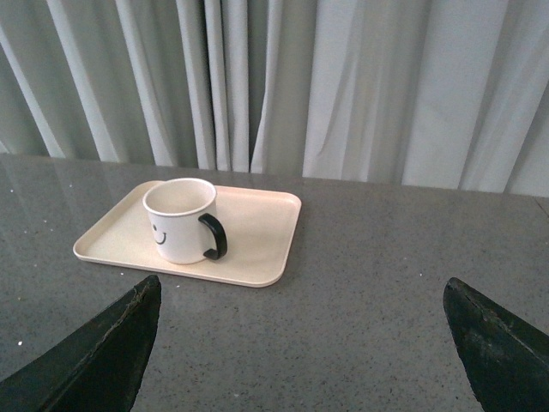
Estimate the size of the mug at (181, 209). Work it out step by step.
Actual span ≈ 12.1 cm
Endpoints: (175, 179), (193, 262)
Span in pixels = sqrt((193 - 175)^2 + (262 - 179)^2) = 85 px
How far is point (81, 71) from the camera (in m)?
0.65
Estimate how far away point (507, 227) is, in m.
0.54
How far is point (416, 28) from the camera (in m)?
0.52
